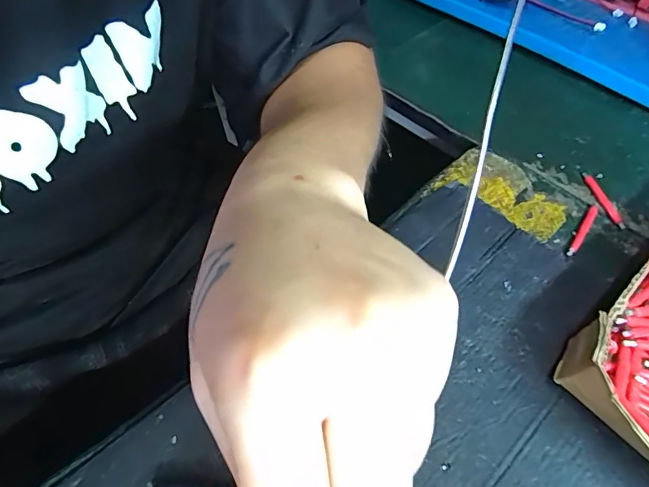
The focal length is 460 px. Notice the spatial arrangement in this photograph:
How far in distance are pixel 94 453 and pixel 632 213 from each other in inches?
15.47

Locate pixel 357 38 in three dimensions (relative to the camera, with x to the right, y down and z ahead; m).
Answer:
(0.022, -0.137, 0.307)

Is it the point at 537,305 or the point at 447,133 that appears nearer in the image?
the point at 537,305

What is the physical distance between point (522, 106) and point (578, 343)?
0.861 ft

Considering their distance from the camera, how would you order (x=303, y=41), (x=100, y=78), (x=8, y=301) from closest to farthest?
(x=100, y=78) → (x=303, y=41) → (x=8, y=301)

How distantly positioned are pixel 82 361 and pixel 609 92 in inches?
20.34

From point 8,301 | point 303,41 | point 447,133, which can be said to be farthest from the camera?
point 447,133

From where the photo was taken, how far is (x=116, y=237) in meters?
0.329

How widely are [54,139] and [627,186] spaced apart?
0.410 m

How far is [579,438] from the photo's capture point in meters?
0.245

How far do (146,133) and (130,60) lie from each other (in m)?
0.055

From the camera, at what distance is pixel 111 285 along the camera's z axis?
33.4 centimetres

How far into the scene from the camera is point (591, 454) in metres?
0.240

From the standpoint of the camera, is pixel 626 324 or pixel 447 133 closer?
pixel 626 324

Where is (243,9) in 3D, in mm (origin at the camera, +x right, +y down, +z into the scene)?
(-46, -132, 259)

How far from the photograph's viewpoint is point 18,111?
0.702ft

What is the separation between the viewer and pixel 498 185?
360 millimetres

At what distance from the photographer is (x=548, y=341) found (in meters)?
0.278

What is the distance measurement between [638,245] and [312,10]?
0.914 feet

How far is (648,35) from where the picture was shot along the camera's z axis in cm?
50.0

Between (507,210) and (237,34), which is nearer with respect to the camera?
(237,34)

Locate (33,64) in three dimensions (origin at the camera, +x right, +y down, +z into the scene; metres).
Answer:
(-0.131, -0.081, 0.206)

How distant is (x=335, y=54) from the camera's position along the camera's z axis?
0.984ft
